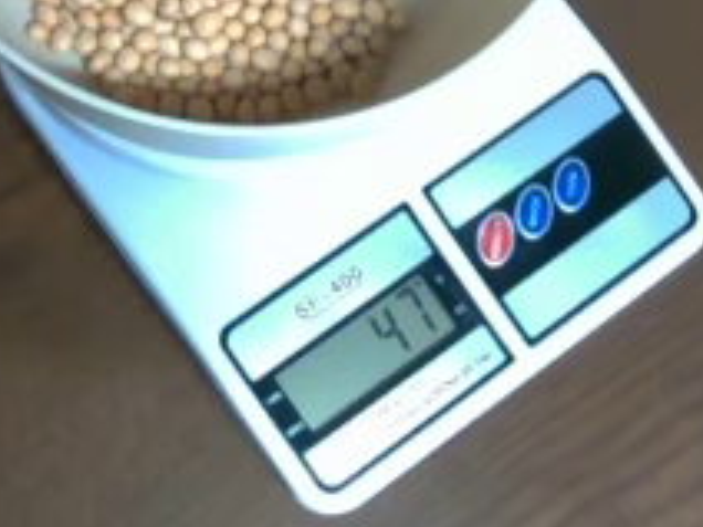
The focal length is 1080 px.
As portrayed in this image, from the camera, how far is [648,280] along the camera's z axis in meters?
0.332

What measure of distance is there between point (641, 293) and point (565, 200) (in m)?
0.041

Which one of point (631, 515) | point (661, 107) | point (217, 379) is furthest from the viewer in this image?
point (661, 107)

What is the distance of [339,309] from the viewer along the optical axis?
305 mm

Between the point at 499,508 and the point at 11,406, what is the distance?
14.5 cm

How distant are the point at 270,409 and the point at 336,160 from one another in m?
0.073

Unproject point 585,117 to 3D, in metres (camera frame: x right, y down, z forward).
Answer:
(0.067, -0.042, 0.332)

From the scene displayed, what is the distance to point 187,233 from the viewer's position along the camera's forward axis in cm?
29.9

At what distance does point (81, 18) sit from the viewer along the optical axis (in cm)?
28.5

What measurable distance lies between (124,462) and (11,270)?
0.066m

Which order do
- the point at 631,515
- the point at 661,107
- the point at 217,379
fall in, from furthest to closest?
the point at 661,107, the point at 631,515, the point at 217,379

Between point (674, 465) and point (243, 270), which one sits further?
point (674, 465)

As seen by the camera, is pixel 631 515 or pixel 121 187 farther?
pixel 631 515

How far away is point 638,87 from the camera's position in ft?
1.185

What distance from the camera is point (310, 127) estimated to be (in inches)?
8.95

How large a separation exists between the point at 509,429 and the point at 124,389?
11.4cm

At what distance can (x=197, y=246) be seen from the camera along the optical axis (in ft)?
0.980

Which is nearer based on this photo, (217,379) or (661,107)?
(217,379)

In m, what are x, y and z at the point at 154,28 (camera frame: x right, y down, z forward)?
(-0.053, -0.062, 0.288)

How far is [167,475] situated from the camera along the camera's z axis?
303 mm

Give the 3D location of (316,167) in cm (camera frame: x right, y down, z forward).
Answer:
(-1.1, -2.7, 31.0)

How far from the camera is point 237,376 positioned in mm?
295
